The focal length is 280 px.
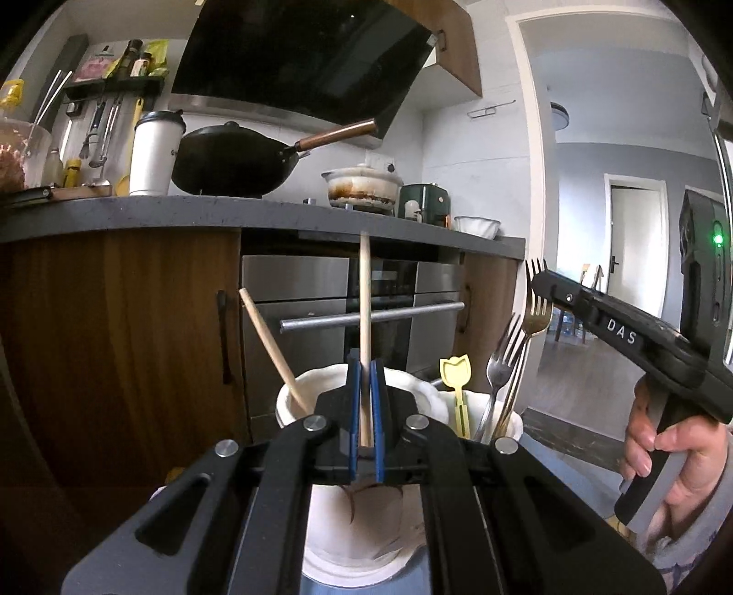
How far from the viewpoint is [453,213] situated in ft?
4.15

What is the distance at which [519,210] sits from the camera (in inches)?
39.05

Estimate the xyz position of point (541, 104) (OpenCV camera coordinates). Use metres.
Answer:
(0.804, -0.878, 0.842)

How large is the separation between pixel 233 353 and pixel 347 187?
23.28 inches

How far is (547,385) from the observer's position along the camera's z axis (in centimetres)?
155.5

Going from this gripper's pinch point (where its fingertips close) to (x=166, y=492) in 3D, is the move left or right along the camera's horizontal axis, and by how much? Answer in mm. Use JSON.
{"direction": "left", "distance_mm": 50}

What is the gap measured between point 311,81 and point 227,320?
2.978ft

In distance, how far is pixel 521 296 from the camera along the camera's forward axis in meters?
1.02

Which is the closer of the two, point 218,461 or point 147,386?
point 218,461

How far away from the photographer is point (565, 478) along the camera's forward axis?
0.690ft

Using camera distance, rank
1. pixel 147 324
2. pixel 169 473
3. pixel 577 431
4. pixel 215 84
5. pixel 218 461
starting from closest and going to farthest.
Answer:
pixel 218 461 < pixel 147 324 < pixel 169 473 < pixel 215 84 < pixel 577 431

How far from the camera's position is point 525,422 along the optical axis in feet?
3.70

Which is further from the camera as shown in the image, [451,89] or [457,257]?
[451,89]

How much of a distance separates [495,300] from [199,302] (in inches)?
35.98

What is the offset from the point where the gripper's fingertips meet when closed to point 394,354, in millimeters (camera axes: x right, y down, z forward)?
(76, 94, 524)

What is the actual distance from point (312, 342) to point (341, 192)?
50.4 centimetres

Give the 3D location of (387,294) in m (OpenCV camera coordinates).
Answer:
(0.054, -0.011, 0.603)

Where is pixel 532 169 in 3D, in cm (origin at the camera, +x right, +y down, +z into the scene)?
(69.1, -53.3, 90.6)

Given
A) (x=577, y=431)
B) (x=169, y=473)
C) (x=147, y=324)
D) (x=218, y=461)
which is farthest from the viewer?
(x=577, y=431)

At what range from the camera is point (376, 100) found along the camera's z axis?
942 mm

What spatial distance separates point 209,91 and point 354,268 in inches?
31.88

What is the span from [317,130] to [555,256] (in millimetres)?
1168

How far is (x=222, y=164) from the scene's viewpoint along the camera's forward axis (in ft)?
1.64

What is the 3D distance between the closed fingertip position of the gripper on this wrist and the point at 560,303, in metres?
0.15

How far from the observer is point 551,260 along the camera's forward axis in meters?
1.02

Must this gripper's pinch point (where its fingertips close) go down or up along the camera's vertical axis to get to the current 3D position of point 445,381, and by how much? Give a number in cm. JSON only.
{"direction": "down", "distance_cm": 3.0}
